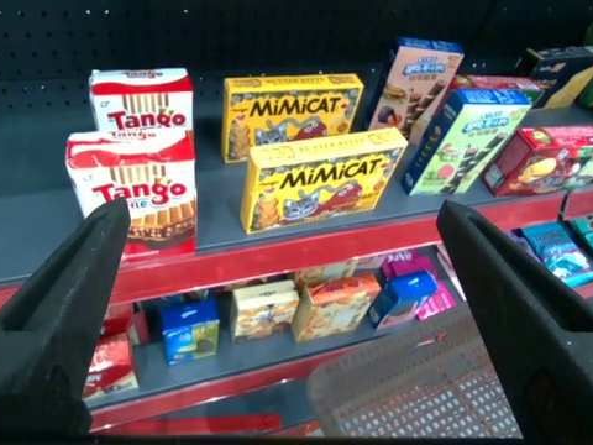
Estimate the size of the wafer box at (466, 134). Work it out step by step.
Physical size ≈ 14.8 cm
Opposite edges: (428, 193), (496, 91)
Size in pixels = √((496 − 428)² + (193 − 91)²) = 123 px
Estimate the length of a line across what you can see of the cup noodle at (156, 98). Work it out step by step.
Physical size ≈ 9.9 cm
Opposite edges: (91, 100), (192, 98)
Size in pixels = √((192 − 91)² + (100 − 98)²) = 101 px
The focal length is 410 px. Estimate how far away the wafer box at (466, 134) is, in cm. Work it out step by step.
Depth = focal length × physical size / size in pixels = 410 × 14.8 / 123 = 49.3 cm
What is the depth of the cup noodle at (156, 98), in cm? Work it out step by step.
Depth = focal length × physical size / size in pixels = 410 × 9.9 / 101 = 40.2 cm
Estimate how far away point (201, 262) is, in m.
0.446
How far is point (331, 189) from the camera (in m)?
0.458
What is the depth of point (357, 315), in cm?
87.1
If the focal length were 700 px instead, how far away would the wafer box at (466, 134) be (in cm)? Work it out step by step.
Depth = focal length × physical size / size in pixels = 700 × 14.8 / 123 = 84.2 cm
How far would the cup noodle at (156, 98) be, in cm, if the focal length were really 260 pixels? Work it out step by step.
Depth = focal length × physical size / size in pixels = 260 × 9.9 / 101 = 25.5 cm
